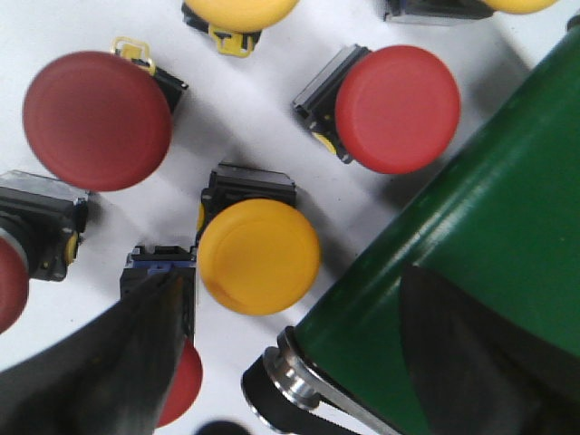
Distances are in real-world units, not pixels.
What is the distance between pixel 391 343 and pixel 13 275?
0.401ft

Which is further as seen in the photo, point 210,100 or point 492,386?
point 210,100

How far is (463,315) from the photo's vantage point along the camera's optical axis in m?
0.089

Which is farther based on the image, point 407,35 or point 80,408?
point 407,35

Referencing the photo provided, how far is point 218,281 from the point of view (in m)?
0.139

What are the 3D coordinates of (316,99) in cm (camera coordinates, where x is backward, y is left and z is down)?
(-16.9, -1.0, -3.7)

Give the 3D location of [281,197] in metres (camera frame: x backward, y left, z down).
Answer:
(-0.169, 0.004, 0.000)

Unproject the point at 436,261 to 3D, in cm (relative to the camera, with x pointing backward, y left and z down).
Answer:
(-15.2, -5.0, 2.2)

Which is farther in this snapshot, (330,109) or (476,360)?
(330,109)

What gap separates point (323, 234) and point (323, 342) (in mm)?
71

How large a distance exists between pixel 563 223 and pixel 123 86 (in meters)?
0.149

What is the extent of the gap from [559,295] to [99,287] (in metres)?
0.195

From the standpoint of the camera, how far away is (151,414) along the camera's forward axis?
96 mm

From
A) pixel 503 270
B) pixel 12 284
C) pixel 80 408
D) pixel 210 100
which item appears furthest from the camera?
pixel 210 100

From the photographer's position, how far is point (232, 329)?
22.8cm

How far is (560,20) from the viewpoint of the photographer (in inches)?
8.22

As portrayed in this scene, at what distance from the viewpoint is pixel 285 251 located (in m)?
0.138

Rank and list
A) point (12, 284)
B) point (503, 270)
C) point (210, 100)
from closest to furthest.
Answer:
point (12, 284) < point (503, 270) < point (210, 100)

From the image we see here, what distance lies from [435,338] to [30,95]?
0.384 feet

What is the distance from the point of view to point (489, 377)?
76mm

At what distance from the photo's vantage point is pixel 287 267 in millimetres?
140

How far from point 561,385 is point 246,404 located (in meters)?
0.206

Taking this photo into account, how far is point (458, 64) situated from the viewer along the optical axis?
0.208 meters
